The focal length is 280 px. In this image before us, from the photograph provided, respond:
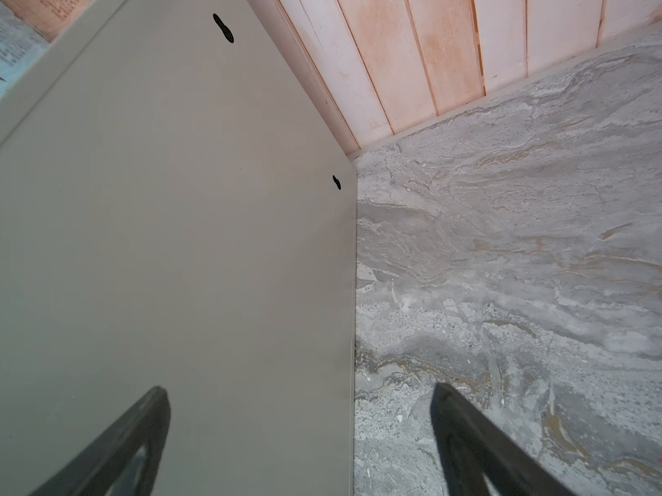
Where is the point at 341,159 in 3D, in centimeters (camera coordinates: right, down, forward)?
(1.2, -12.9, 43.2)

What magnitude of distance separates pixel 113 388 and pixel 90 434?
0.017 m

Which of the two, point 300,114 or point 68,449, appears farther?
point 300,114

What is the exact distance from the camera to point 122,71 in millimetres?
148

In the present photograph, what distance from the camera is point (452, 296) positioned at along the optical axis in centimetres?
32.4

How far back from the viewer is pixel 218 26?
23.3 centimetres

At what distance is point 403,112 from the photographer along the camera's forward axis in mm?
480

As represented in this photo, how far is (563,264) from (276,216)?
274 mm

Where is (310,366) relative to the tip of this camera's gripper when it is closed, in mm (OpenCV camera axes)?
(-7, 56, 169)

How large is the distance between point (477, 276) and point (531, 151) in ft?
0.518

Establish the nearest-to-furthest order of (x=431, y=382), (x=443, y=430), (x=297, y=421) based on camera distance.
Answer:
(x=443, y=430)
(x=297, y=421)
(x=431, y=382)

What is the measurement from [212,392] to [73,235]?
0.111m

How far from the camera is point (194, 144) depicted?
7.29 inches

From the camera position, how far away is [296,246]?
27.8 centimetres

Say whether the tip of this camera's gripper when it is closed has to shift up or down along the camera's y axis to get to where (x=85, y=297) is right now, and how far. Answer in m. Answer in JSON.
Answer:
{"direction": "up", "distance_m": 0.028}

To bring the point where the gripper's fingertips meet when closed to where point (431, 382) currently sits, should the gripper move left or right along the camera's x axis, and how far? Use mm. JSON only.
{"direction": "right", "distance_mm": 112}

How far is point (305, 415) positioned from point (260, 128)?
0.250m

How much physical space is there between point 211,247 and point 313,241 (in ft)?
0.461

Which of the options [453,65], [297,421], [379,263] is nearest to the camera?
[297,421]

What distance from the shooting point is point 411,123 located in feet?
1.628

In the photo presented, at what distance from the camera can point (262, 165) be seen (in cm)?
25.3

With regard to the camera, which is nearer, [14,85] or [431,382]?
[14,85]

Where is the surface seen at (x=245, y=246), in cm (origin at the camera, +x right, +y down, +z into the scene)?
(-6.9, -0.1, 21.3)

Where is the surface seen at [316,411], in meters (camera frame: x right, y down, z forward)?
(-0.015, 0.140, 0.255)

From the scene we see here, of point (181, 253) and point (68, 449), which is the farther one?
point (181, 253)

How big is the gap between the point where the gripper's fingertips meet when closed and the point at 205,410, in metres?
0.097

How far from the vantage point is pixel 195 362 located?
15.7 centimetres
